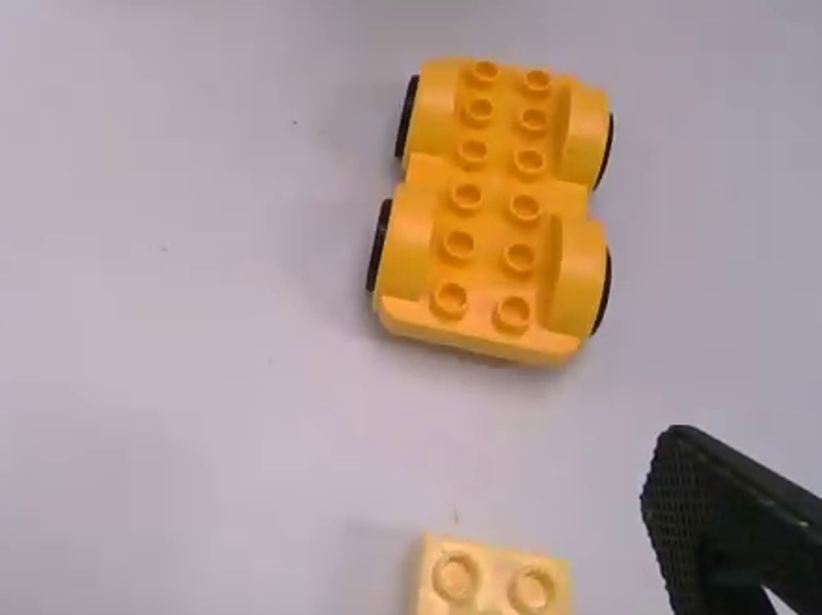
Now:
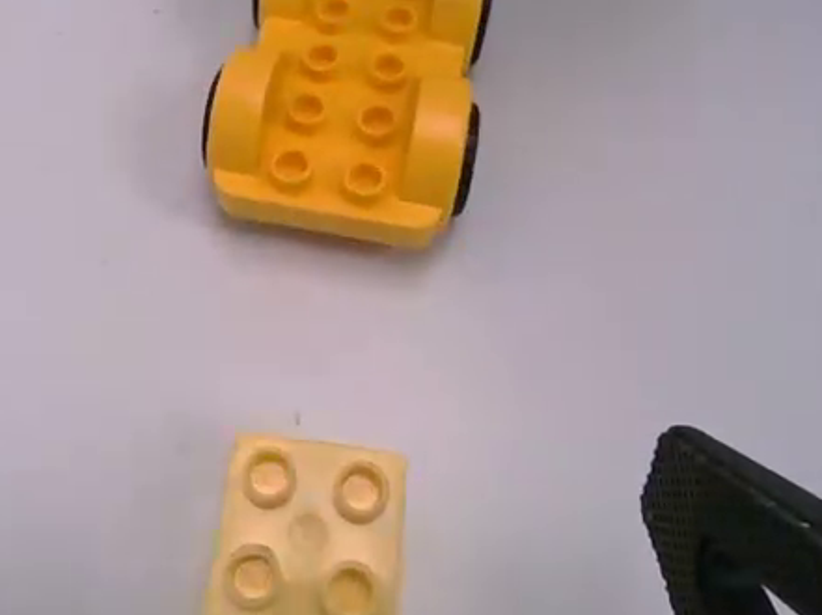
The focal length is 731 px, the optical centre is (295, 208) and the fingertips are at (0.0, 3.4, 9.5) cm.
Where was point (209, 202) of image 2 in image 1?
[363, 315]
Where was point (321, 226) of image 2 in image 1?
[471, 347]
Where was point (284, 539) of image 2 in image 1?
out of view
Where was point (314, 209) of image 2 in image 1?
[470, 335]
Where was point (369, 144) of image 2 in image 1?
[515, 277]
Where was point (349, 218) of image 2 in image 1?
[500, 344]
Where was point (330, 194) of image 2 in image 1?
[485, 323]
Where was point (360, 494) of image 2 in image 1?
[531, 593]
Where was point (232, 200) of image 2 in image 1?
[396, 322]
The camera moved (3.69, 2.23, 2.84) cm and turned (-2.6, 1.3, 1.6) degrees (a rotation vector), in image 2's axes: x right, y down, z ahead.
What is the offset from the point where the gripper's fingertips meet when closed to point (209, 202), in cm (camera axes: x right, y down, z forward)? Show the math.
Match in image 1: (363, 315)
Lens distortion: small
With the camera's turn undone = (363, 315) rotated by (2.6, -1.3, -1.6) degrees = (348, 279)
Shift in x = 348 - 209 = 139 px
Pixels from centre = 348 - 295 = 53 px
Depth = (focal length * move right - pixels from centre * move ahead) / shift = (731 * 3.69 - 53 * 2.84) / 139 = (2697.39 - 150.52) / 139 = 2546.87 / 139 = 18.3 cm
Right of the camera = (x - centre x) * depth / focal length = (209 - 295) * 18.3 / 731 = -2.2 cm
Down from the camera = (y - centre y) * depth / focal length = (202 - 208) * 18.3 / 731 = -0.2 cm
From the fingertips = (right, down, depth) - fingertips = (-2.2, -0.2, 18.3) - (0.0, 3.4, 9.5) = (-2.2, -3.6, 8.8) cm
Is that point where the fingertips would close? no
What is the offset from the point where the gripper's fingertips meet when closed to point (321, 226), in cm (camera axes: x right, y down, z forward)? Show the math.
Match in image 1: (471, 347)
Lens distortion: small
With the camera's turn undone = (471, 347) rotated by (2.6, -1.3, -1.6) degrees = (456, 308)
Shift in x = 456 - 321 = 135 px
Pixels from centre = 456 - 295 = 161 px
Depth = (focal length * move right - pixels from centre * move ahead) / shift = (731 * 3.69 - 161 * 2.84) / 135 = (2697.39 - 457.24) / 135 = 2240.15 / 135 = 16.6 cm
Right of the camera = (x - centre x) * depth / focal length = (321 - 295) * 16.6 / 731 = 0.6 cm
Down from the camera = (y - centre y) * depth / focal length = (226 - 208) * 16.6 / 731 = 0.4 cm
From the fingertips = (right, down, depth) - fingertips = (0.6, 0.4, 16.6) - (0.0, 3.4, 9.5) = (0.6, -3.0, 7.1) cm
Is that point where the fingertips would close? no
